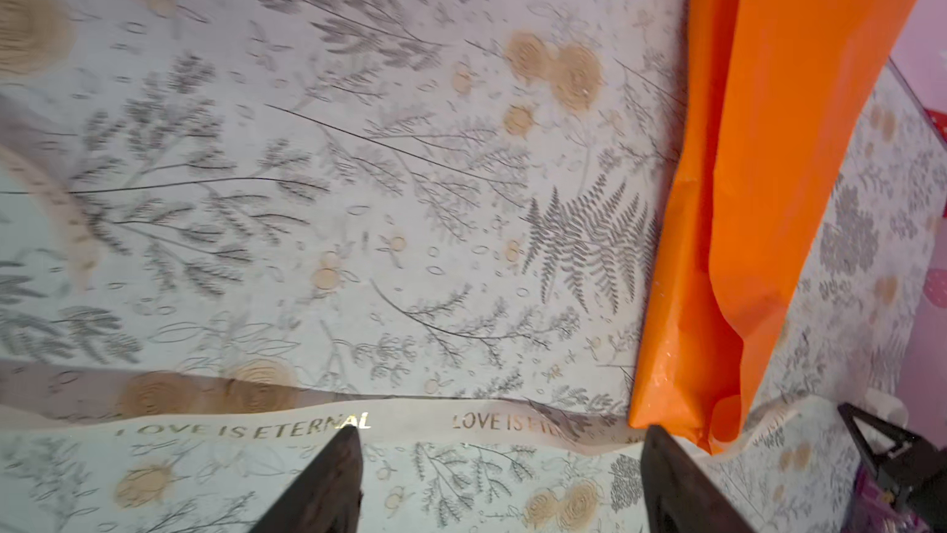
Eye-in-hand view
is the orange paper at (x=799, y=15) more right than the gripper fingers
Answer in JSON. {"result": true}
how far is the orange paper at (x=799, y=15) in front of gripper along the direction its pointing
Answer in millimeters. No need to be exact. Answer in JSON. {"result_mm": 275}
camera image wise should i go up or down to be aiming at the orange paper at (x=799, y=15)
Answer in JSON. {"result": "up"}
